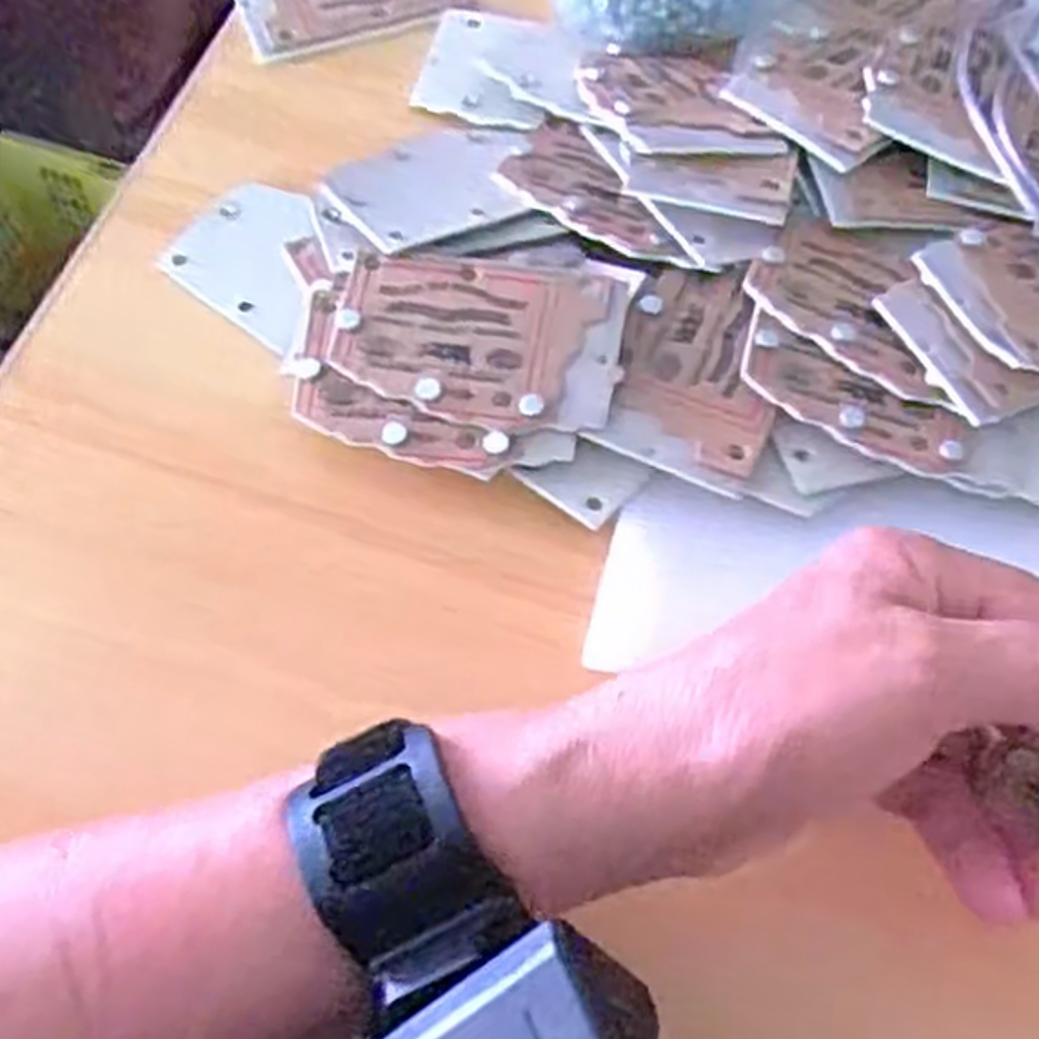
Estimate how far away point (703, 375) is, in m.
0.355
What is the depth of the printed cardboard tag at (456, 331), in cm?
35.6
